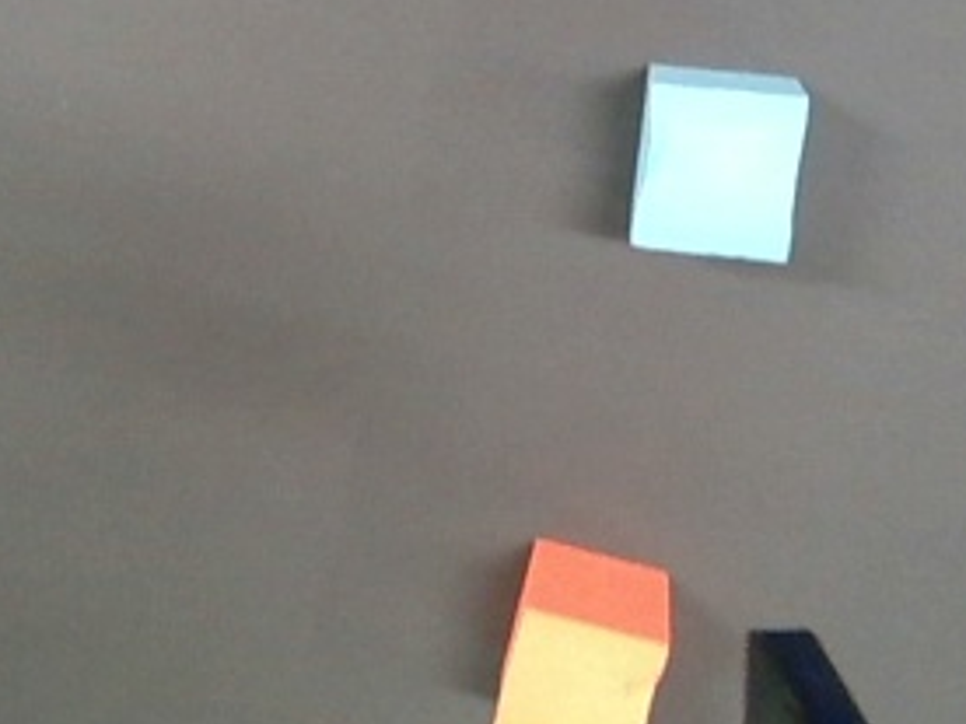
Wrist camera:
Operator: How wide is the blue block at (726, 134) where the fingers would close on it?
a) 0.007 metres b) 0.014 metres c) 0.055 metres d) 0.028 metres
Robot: c
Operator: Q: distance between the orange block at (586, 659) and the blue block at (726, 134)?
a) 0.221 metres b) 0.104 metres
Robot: a
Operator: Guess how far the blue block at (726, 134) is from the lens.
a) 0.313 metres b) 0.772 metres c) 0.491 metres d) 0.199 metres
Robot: c
